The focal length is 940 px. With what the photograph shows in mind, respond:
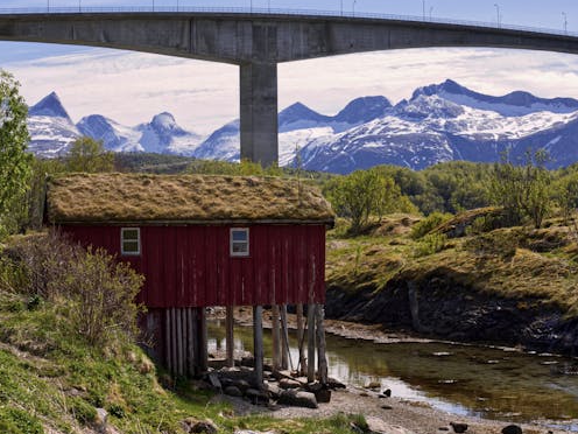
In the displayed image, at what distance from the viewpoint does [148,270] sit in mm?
32037

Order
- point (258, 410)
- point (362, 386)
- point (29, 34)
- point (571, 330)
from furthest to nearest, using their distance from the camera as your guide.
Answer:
point (29, 34)
point (571, 330)
point (362, 386)
point (258, 410)

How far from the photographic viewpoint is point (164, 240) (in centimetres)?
3228

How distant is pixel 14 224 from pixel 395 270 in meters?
23.4

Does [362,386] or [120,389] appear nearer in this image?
[120,389]

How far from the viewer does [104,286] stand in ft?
88.8

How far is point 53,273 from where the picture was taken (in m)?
28.3

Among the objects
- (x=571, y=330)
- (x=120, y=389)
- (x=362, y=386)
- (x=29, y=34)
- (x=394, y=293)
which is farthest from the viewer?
(x=29, y=34)

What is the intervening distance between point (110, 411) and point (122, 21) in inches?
2171

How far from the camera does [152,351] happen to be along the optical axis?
31.1 metres

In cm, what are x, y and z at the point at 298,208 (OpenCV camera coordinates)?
(35, -31, 3325)

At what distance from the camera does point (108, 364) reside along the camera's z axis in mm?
24778

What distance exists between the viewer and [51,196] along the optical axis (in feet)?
106

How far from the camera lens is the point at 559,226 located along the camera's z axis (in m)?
57.9

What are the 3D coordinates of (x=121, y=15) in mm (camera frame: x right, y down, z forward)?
(-12812, -15400, 71890)

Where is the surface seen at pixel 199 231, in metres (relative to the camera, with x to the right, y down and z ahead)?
(-3.08, 0.50, 32.47)

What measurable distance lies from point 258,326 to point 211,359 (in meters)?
5.19

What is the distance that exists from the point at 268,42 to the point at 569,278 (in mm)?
35951

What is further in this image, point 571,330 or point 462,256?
point 462,256

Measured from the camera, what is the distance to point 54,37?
71.4m

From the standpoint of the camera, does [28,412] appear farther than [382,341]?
No

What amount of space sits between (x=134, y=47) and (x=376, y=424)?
52.8 metres

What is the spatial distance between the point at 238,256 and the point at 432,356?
51.3 ft
